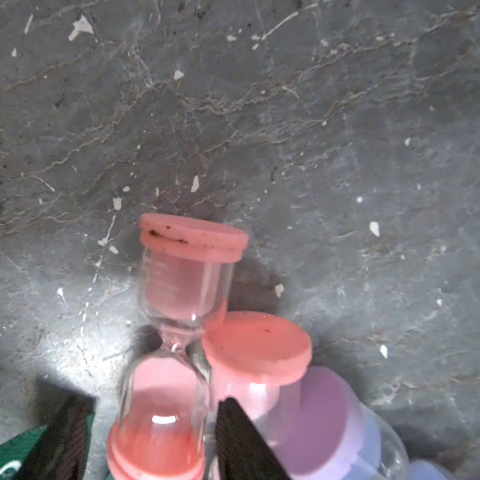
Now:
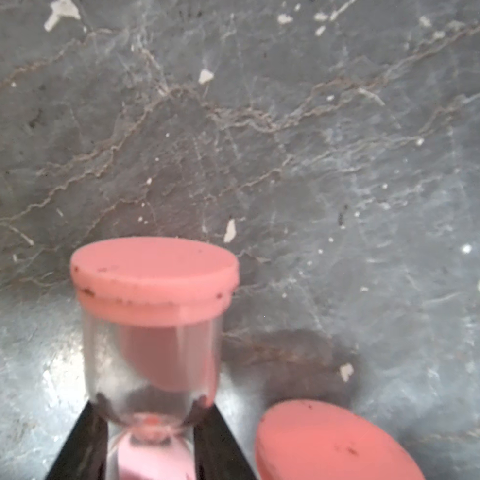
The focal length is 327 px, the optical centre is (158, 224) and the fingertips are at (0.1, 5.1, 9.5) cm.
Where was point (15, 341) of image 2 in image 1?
[37, 264]
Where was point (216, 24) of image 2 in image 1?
[186, 40]
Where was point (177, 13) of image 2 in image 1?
[159, 32]
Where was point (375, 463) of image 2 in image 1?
[280, 335]
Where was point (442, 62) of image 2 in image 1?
[336, 70]
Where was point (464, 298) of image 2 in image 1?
[360, 235]
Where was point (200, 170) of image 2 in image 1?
[174, 139]
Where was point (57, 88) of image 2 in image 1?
[76, 80]
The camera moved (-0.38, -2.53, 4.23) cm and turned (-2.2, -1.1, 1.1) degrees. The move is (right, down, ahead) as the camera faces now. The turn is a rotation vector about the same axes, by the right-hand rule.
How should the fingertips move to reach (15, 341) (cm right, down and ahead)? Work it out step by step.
Match in image 1: (37, 264)
Lens distortion: small
Without the rotation = (37, 264) rotated by (2.2, 1.1, -1.1) degrees = (45, 253)
Disparity in y = 253 - 341 = -88 px
Pixels from centre = 253 - 224 = 29 px
Depth = (focal length * move down - pixels from centre * move ahead) / disparity = (327 * (-2.53) - 29 * 4.23) / (-88) = (-827.31 - 122.67) / (-88) = -949.98 / (-88) = 10.8 cm
Right of the camera ≈ -4.7 cm
Down from the camera ≈ 3.6 cm
Offset = (right, down, depth) - fingertips = (-4.7, 3.6, 10.8) - (0.1, 5.1, 9.5) = (-4.8, -1.5, 1.3) cm
Would the fingertips close on that exact spot? no
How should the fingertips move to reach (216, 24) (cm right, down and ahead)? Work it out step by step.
Match in image 1: (186, 40)
Lens distortion: small
Without the rotation = (186, 40) rotated by (2.2, 1.1, -1.1) degrees = (189, 22)
Disparity in x = 189 - 216 = -27 px
Pixels from centre = 189 - 158 = 31 px
Depth = (focal length * move right - pixels from centre * move ahead) / disparity = (327 * (-0.38) - 31 * 4.23) / (-27) = (-124.26 - 131.13) / (-27) = -255.39 / (-27) = 9.5 cm
Right of the camera ≈ 1.7 cm
Down from the camera ≈ -5.4 cm
Offset = (right, down, depth) - fingertips = (1.7, -5.4, 9.5) - (0.1, 5.1, 9.5) = (1.6, -10.5, 0.0) cm
Would the fingertips close on that exact spot? no
